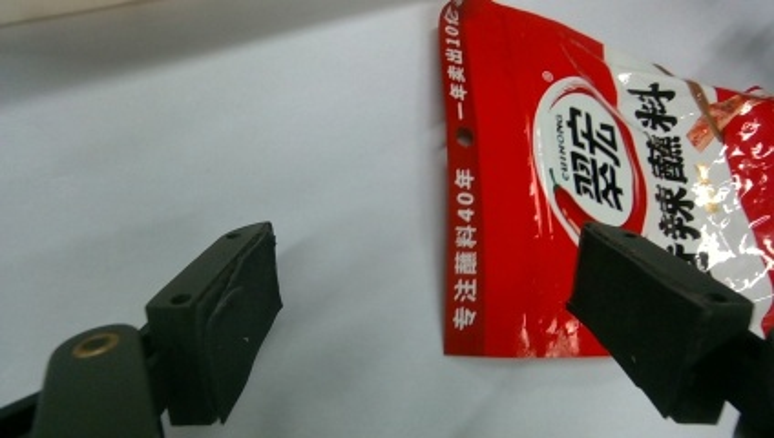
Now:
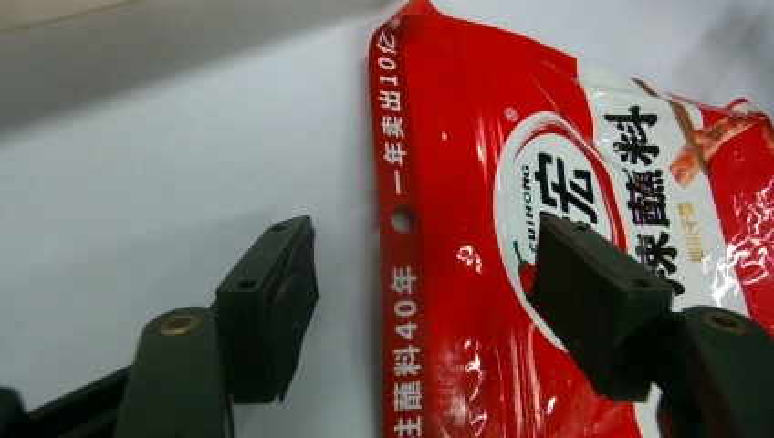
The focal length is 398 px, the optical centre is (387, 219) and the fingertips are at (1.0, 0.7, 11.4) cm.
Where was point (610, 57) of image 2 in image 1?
[635, 47]
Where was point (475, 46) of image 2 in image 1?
[520, 25]
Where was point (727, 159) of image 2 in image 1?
[739, 129]
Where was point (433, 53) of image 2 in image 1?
[486, 27]
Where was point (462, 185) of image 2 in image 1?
[509, 120]
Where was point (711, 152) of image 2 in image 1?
[724, 122]
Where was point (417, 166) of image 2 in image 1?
[474, 104]
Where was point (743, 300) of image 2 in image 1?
[756, 243]
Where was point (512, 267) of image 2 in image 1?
[548, 187]
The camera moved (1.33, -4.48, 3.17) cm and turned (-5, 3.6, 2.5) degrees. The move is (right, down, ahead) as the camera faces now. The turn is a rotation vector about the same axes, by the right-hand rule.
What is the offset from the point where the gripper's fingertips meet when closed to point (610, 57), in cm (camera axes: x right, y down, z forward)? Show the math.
In image 1: (635, 47)
Lens distortion: small
With the camera's turn undone = (635, 47) rotated by (5, -3.6, -2.5) degrees = (603, 1)
Disparity in y = 1 - 57 = -56 px
Pixels from centre = 1 - 219 = -218 px
Depth = (focal length * move down - pixels from centre * move ahead) / disparity = (398 * (-4.48) - (-218) * 3.17) / (-56) = (-1783.04 - (-691.06)) / (-56) = -1091.98 / (-56) = 19.5 cm
Right of the camera ~ 11.1 cm
Down from the camera ~ -8.0 cm
Offset = (right, down, depth) - fingertips = (11.1, -8.0, 19.5) - (1.0, 0.7, 11.4) = (10.1, -8.7, 8.1) cm
If I closed now, would that point be between the fingertips? no
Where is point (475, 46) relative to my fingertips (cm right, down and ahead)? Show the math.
In image 1: (520, 25)
Lens distortion: small
With the camera's turn undone = (520, 25) rotated by (5, -3.6, -2.5) degrees = (489, -21)
Disparity in y = -21 - 46 = -67 px
Pixels from centre = -21 - 219 = -240 px
Depth = (focal length * move down - pixels from centre * move ahead) / disparity = (398 * (-4.48) - (-240) * 3.17) / (-67) = (-1783.04 - (-760.8)) / (-67) = -1022.24 / (-67) = 15.3 cm
Right of the camera = (x - centre x) * depth / focal length = (475 - 387) * 15.3 / 398 = 3.4 cm
Down from the camera = (y - centre y) * depth / focal length = (46 - 219) * 15.3 / 398 = -6.7 cm
Offset = (right, down, depth) - fingertips = (3.4, -6.7, 15.3) - (1.0, 0.7, 11.4) = (2.4, -7.4, 3.9) cm
If I closed now, would that point be between the fingertips? no
